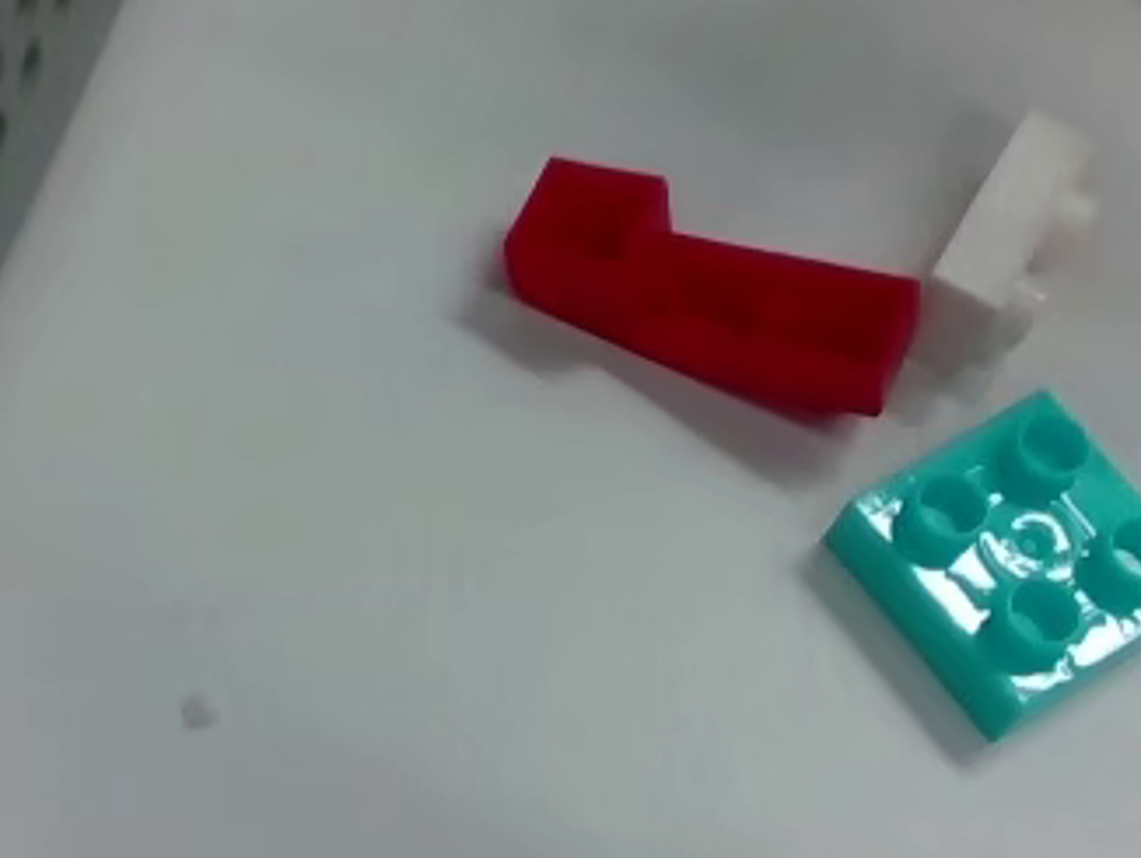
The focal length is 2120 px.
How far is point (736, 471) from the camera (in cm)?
26.1
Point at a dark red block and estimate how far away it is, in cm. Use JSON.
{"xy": [785, 330], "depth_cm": 25.9}
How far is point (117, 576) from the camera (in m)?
0.247
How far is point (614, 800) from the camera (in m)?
0.240
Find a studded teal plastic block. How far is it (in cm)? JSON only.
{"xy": [1009, 555], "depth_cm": 24.8}
